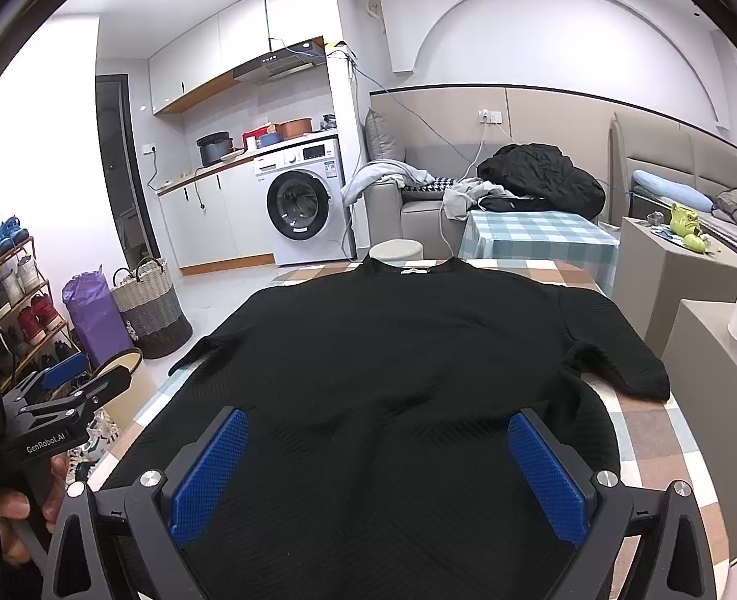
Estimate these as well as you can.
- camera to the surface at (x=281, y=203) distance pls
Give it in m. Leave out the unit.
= 2.31
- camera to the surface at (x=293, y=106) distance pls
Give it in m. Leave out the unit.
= 2.49
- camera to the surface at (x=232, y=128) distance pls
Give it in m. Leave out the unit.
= 2.68
